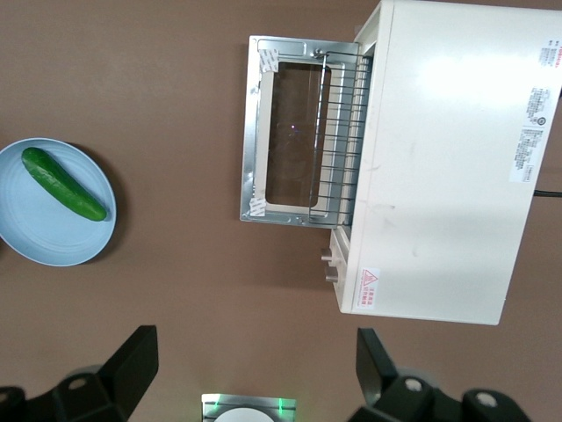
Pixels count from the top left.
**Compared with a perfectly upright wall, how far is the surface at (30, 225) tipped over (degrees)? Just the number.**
81

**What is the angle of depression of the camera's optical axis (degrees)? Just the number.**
76

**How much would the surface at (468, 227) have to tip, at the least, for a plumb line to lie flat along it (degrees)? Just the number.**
89

